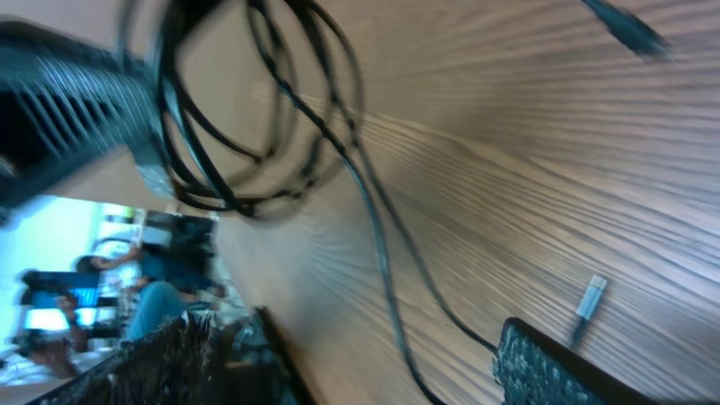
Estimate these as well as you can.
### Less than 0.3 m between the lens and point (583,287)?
yep

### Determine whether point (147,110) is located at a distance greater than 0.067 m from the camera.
yep

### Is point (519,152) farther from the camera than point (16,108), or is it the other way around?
point (519,152)

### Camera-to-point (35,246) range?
3.10 m

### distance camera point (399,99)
0.42 m

